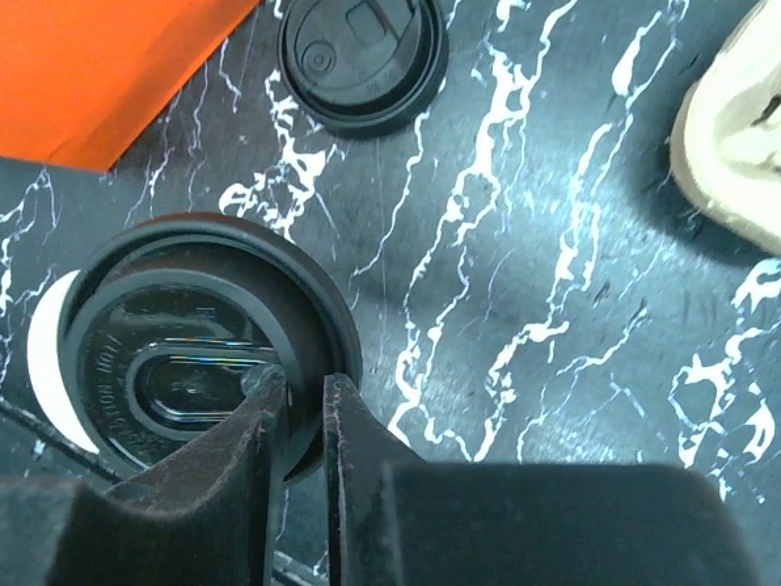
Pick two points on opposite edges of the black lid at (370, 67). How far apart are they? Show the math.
Actual span ≈ 8.6 cm
Opposite edges: (282, 67), (446, 67)
Span in pixels = 446 - 282 = 164 px
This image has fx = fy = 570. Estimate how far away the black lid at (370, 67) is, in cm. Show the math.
Distance = focal length * actual span / span in pixels = 570 * 8.6 / 164 = 29.9 cm
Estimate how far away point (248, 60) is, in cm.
34.2
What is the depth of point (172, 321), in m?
0.151
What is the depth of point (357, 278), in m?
0.337
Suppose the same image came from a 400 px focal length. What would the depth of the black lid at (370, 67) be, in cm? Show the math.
Distance = focal length * actual span / span in pixels = 400 * 8.6 / 164 = 21.0 cm
